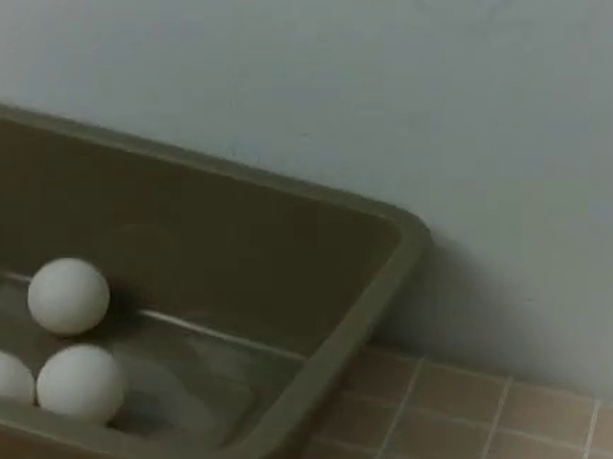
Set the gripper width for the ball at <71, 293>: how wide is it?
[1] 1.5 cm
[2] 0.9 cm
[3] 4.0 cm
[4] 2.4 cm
3
